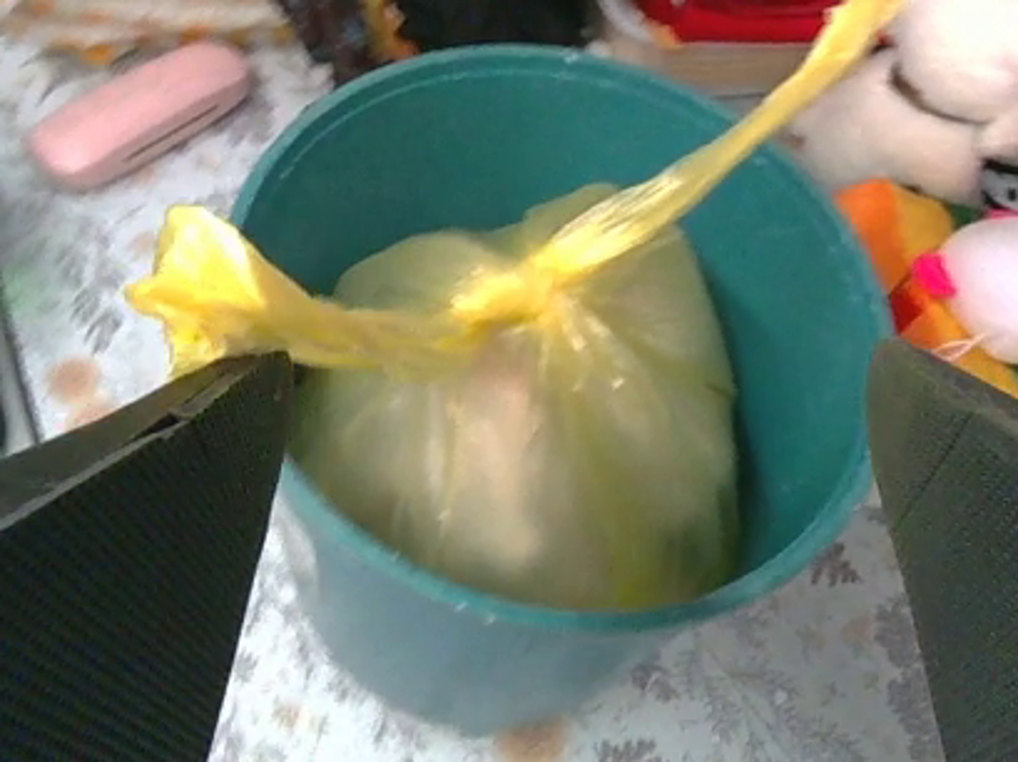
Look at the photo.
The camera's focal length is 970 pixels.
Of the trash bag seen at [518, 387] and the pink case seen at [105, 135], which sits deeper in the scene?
Comparing the pink case seen at [105, 135] and the trash bag seen at [518, 387], the more distant object is the pink case.
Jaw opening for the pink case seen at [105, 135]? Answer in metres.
The physical width of the pink case seen at [105, 135] comes out to 0.061 metres.
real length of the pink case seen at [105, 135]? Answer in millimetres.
The actual length of the pink case seen at [105, 135] is close to 158 millimetres.
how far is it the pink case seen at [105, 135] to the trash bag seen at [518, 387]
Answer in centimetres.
From the pink case seen at [105, 135] to the trash bag seen at [518, 387] it is 45.9 centimetres.
